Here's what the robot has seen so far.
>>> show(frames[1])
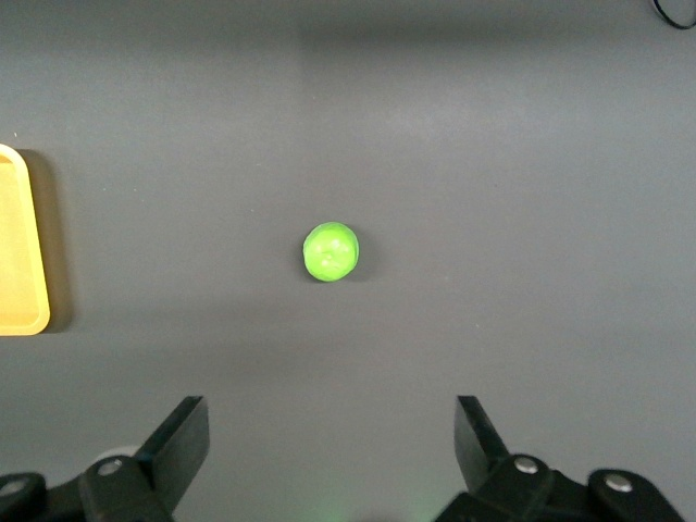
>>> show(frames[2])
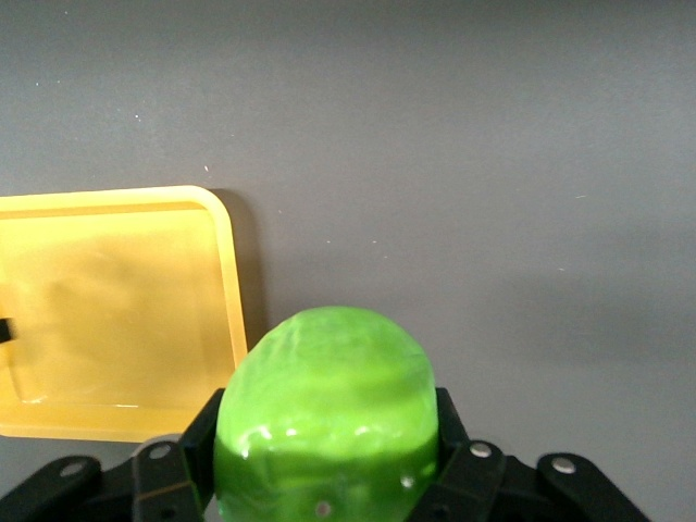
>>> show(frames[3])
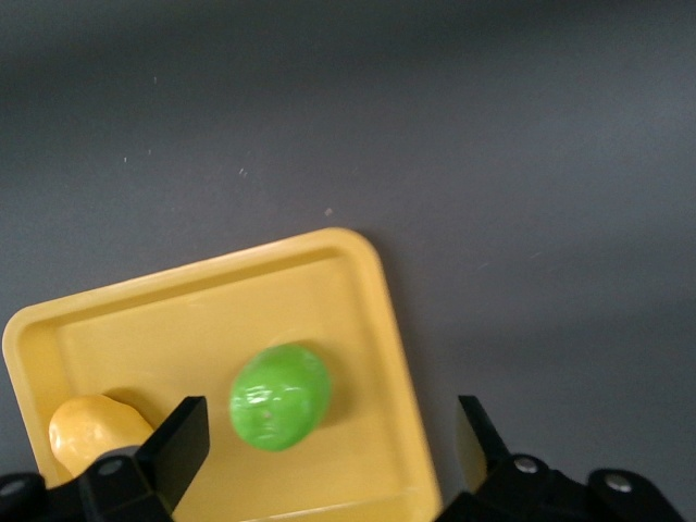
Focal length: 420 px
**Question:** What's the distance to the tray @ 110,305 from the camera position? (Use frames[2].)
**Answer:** Around 0.439 m.

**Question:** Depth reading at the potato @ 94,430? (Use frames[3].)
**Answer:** Around 0.339 m.

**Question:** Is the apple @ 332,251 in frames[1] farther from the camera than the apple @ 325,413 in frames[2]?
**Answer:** Yes.

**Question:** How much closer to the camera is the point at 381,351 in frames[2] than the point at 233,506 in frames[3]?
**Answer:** 0.236 m.

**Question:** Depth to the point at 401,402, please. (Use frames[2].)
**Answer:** Around 0.132 m.

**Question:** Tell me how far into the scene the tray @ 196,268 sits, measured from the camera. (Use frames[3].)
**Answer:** Around 0.339 m.

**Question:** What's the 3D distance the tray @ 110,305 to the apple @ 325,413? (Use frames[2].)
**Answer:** Around 0.399 m.

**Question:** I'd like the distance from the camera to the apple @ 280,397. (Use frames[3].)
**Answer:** Around 0.296 m.

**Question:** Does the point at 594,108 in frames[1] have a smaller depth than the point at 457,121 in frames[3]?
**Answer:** No.

